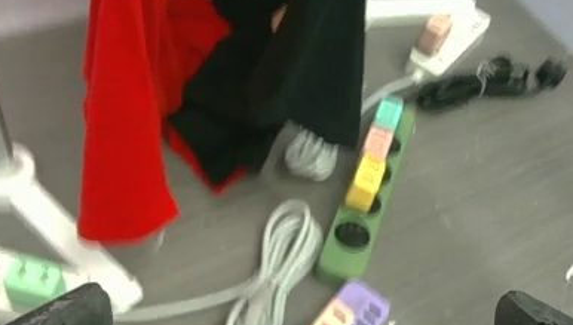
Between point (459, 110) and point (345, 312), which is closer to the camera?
point (345, 312)

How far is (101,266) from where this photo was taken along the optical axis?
57.2 cm

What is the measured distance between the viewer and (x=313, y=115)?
539 mm

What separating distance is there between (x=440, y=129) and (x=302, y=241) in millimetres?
262

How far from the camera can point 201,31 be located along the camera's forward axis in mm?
740

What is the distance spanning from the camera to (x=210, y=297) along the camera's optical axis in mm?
594

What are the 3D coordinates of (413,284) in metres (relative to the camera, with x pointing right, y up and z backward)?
(0.130, -0.125, -0.643)

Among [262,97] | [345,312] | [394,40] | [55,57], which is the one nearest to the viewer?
[262,97]

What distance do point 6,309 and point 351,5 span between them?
0.368 meters

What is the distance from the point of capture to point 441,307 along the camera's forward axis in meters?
0.631

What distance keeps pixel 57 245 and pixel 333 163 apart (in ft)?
0.962

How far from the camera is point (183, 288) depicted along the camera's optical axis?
1.963ft

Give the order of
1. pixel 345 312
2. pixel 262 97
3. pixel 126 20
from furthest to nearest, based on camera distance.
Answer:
pixel 345 312 → pixel 262 97 → pixel 126 20

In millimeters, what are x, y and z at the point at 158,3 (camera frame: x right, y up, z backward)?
(-83, 102, -431)

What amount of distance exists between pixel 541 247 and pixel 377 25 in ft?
1.219

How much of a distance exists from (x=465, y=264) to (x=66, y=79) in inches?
18.95

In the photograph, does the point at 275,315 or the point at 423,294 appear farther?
the point at 423,294

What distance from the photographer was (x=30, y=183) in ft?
1.993

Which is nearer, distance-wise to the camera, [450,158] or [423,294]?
[423,294]

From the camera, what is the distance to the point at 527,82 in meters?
0.858

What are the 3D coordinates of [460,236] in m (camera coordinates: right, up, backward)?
(0.191, -0.082, -0.691)

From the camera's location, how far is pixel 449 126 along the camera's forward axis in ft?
2.594

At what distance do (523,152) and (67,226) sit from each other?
1.757 ft
